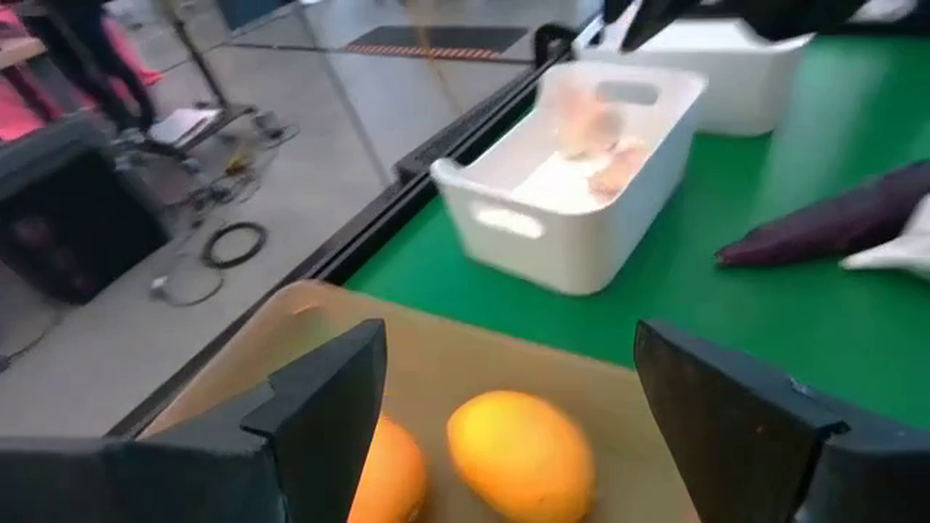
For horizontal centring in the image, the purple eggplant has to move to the left.
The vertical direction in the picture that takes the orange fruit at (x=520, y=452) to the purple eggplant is up.
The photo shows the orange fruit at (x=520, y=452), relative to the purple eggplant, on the left.
